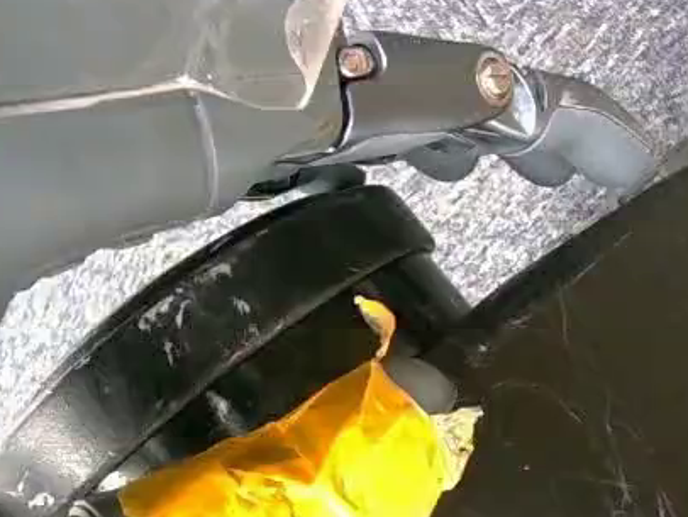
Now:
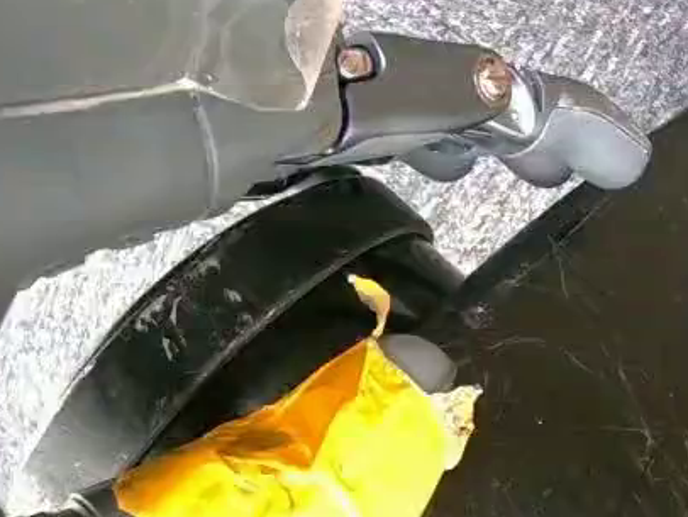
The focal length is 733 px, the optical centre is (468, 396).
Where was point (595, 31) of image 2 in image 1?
[600, 24]
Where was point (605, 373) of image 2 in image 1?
[593, 425]
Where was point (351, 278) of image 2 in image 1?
[357, 299]
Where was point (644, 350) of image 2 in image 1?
[632, 405]
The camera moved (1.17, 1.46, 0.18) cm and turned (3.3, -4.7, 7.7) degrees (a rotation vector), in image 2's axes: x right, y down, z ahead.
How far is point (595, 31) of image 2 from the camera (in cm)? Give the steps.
Match in image 1: (600, 24)
Lens distortion: small
Corrected for the turn = (600, 24) rotated by (-3.3, 4.7, -7.7) degrees = (610, 52)
Shift in y = 52 - 31 = 21 px
Pixels from centre = 52 - 396 = -344 px
Depth = (focal length * move down - pixels from centre * move ahead) / shift = (733 * 1.46 - (-344) * 0.18) / 21 = (1070.18 - (-61.92)) / 21 = 1132.1 / 21 = 53.9 cm
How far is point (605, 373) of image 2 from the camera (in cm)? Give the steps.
Match in image 1: (593, 425)
Lens distortion: small
Corrected for the turn = (593, 425) rotated by (-3.3, 4.7, -7.7) degrees = (662, 447)
Shift in y = 447 - 373 = 74 px
Pixels from centre = 447 - 396 = 51 px
Depth = (focal length * move down - pixels from centre * move ahead) / shift = (733 * 1.46 - 51 * 0.18) / 74 = (1070.18 - 9.18) / 74 = 1061 / 74 = 14.3 cm
